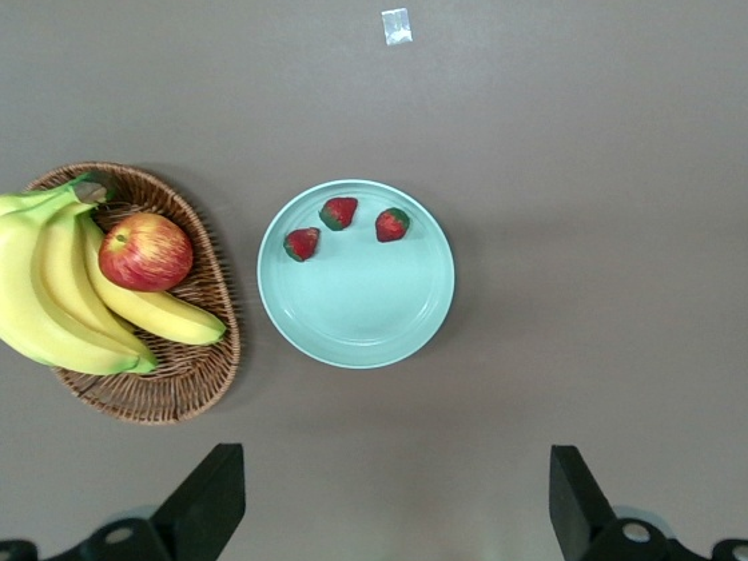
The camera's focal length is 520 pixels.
Q1. Perspective aside, which is smaller, the red-yellow apple or the small red strawberry at (301, 242)?
A1. The small red strawberry.

Q2. Given that the pale mint-green plate at (366, 302) won't move, must the red-yellow apple go left or right to reach it?
A2. Right.

Q3. Estimate the width of the pale mint-green plate at (366, 302): is it above 80 mm? (yes/no)
A3. Yes.

Q4. Considering only the image's vertical axis, to reach the red-yellow apple, which way does the basket at (191, 378) need to move?
A4. Up.

Q5. Is the small red strawberry at (301, 242) sitting left or right of the red-yellow apple in the photo?
A5. Right.

Q6. The small red strawberry at (301, 242) doesn't move. Which direction in the frame, up or down, does the basket at (191, 378) have to travel to reach it?
A6. Up.

